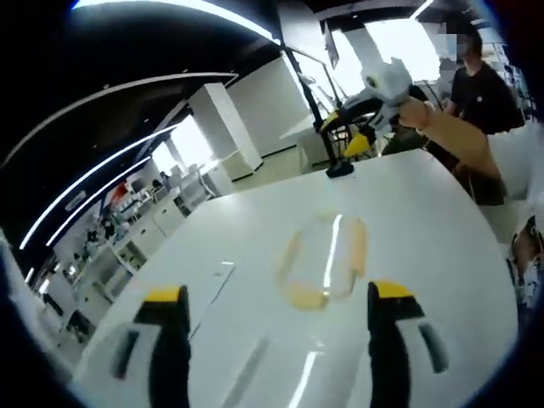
### which is deeper the spot at x=295, y=113 or the spot at x=255, y=333
Answer in a sentence.
Between the spot at x=255, y=333 and the spot at x=295, y=113, the one that lies farther from the camera is the spot at x=295, y=113.

### does the spot at x=159, y=114 exceed 8 metres in distance from the camera
(Y/N)
N

### Which object, the spot at x=242, y=74 or the spot at x=373, y=302, has more distance to the camera? Answer in a sentence.
Between the spot at x=242, y=74 and the spot at x=373, y=302, the one lying at greater depth is the spot at x=242, y=74.

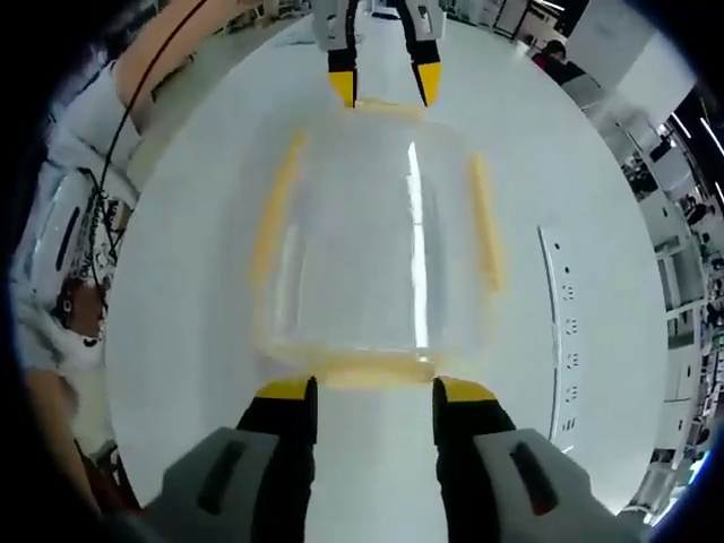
### which is deeper the spot at x=485, y=233 or the spot at x=292, y=100
Answer in a sentence.
Between the spot at x=292, y=100 and the spot at x=485, y=233, the one that lies farther from the camera is the spot at x=292, y=100.

### does the spot at x=272, y=175 exceed 0.092 metres in distance from the camera
(Y/N)
Y

### Which object, the spot at x=358, y=136 or the spot at x=379, y=92, has more distance to the camera? Answer in a sentence.
Between the spot at x=358, y=136 and the spot at x=379, y=92, the one lying at greater depth is the spot at x=379, y=92.

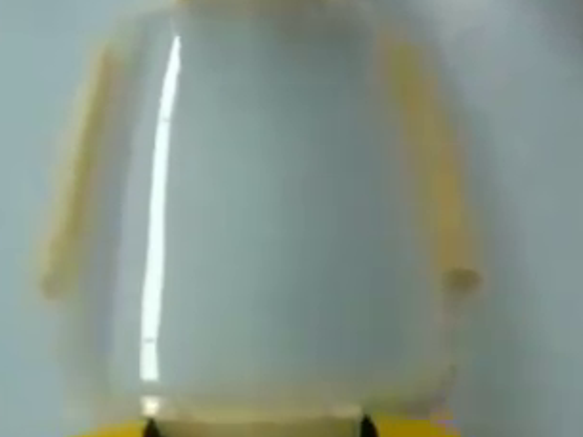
### which is deeper the spot at x=499, y=315 or the spot at x=302, y=145
Answer in a sentence.
Between the spot at x=302, y=145 and the spot at x=499, y=315, the one that lies farther from the camera is the spot at x=302, y=145.

### does the spot at x=467, y=96 exceed 0.38 metres in distance from the camera
(Y/N)
N

### Which object, the spot at x=151, y=126 or the spot at x=331, y=312, has more distance to the camera? Answer in a sentence.
Between the spot at x=151, y=126 and the spot at x=331, y=312, the one lying at greater depth is the spot at x=151, y=126.

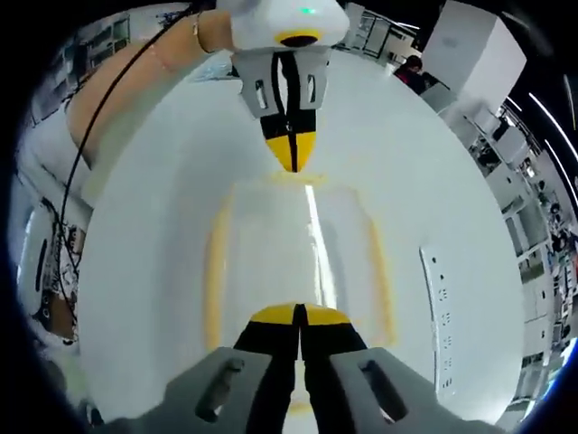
### which is deeper the spot at x=283, y=248 or the spot at x=247, y=143
Answer in a sentence.
Between the spot at x=247, y=143 and the spot at x=283, y=248, the one that lies farther from the camera is the spot at x=247, y=143.

### does the spot at x=425, y=240 exceed 0.11 metres in distance from the camera
(Y/N)
Y

### Which object, the spot at x=187, y=107 or the spot at x=217, y=271, has more distance to the camera? Answer in a sentence.
Between the spot at x=187, y=107 and the spot at x=217, y=271, the one lying at greater depth is the spot at x=187, y=107.

